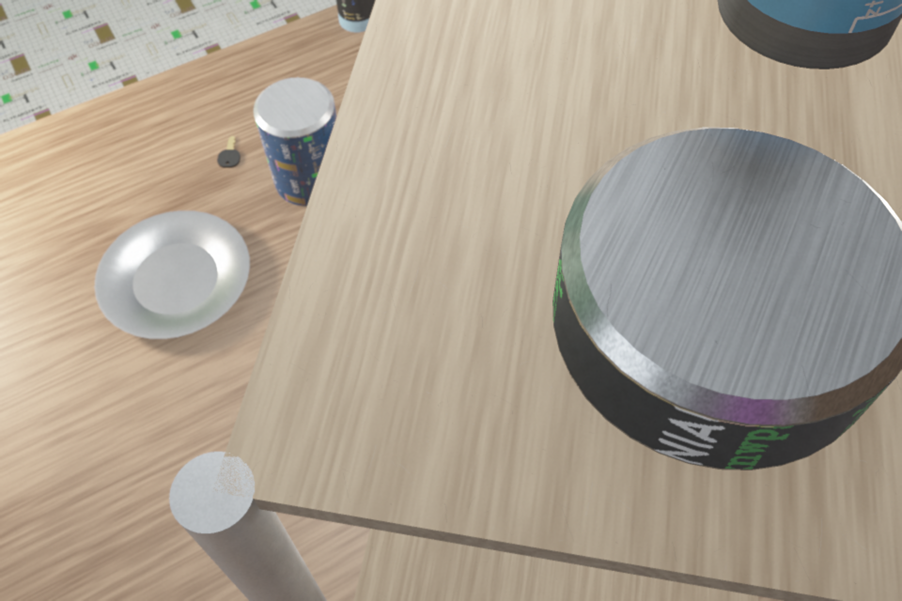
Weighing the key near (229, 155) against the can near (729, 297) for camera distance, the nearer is the can.
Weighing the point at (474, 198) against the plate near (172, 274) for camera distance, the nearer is the point at (474, 198).
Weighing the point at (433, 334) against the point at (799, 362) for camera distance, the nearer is the point at (799, 362).
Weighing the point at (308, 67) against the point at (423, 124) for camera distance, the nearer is the point at (423, 124).
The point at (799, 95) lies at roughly 28.1 cm from the camera.
